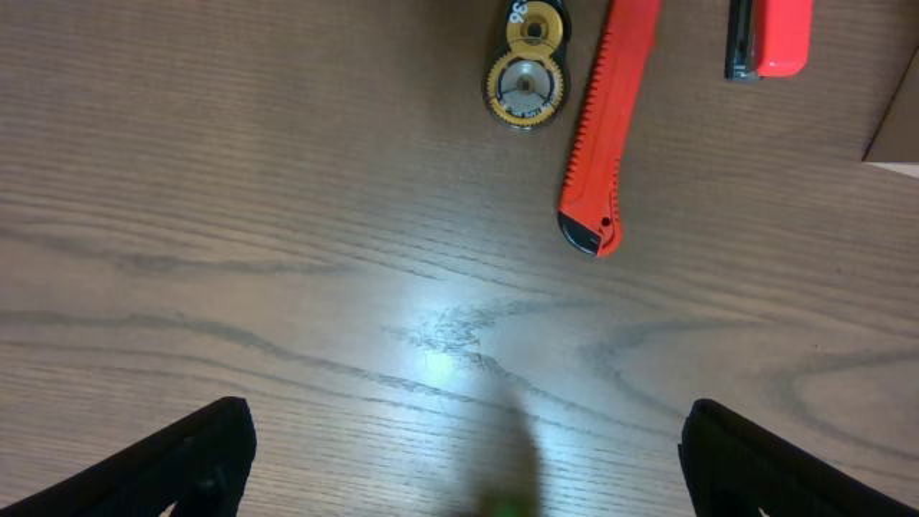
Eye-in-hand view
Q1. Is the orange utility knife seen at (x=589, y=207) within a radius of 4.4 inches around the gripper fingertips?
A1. no

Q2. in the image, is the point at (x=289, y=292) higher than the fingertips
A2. yes

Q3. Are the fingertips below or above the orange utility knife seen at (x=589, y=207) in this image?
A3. below

